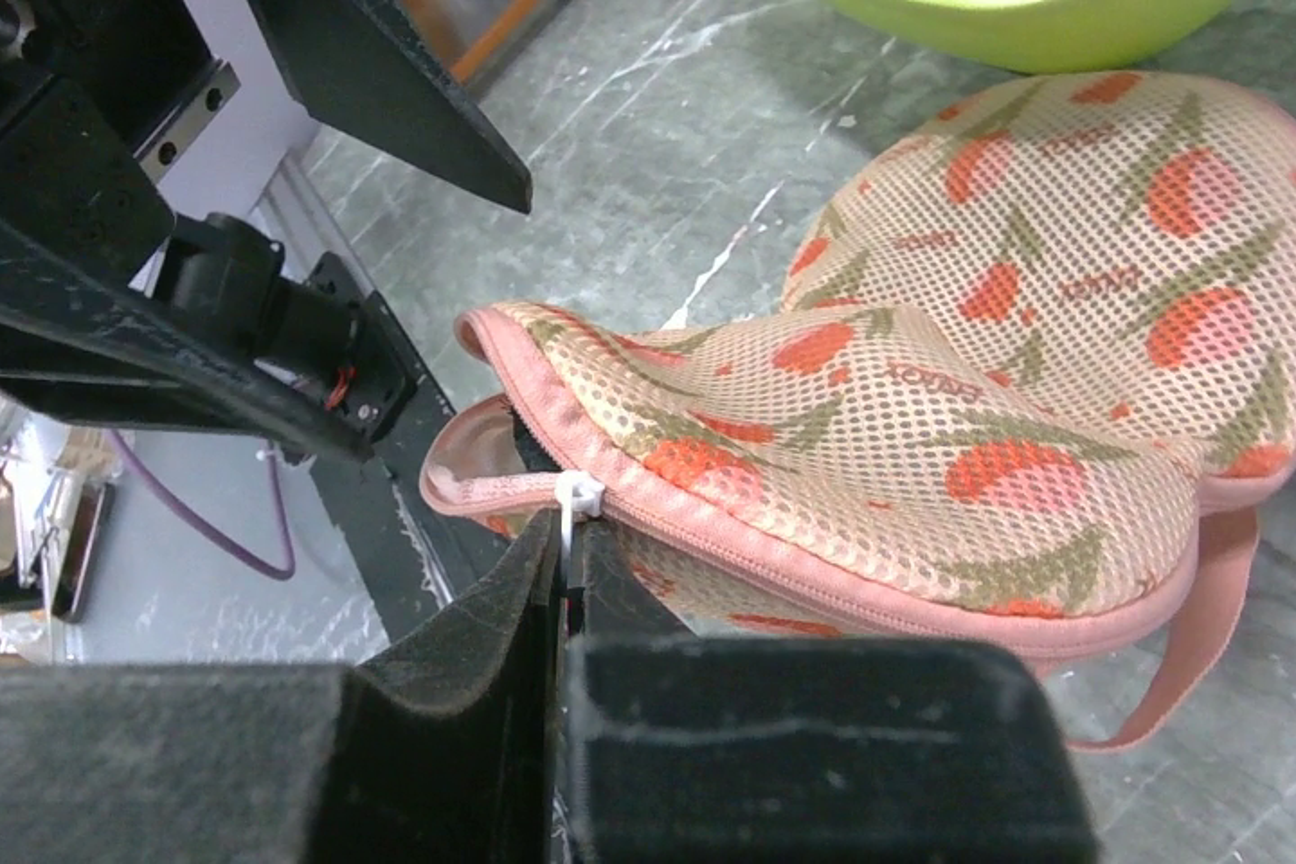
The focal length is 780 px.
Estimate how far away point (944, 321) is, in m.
0.26
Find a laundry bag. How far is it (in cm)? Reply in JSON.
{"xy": [963, 454], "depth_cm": 15.8}
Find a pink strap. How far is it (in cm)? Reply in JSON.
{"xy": [1203, 625], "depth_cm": 21.5}
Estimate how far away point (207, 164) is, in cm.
74.1
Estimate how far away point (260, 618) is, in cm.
56.6
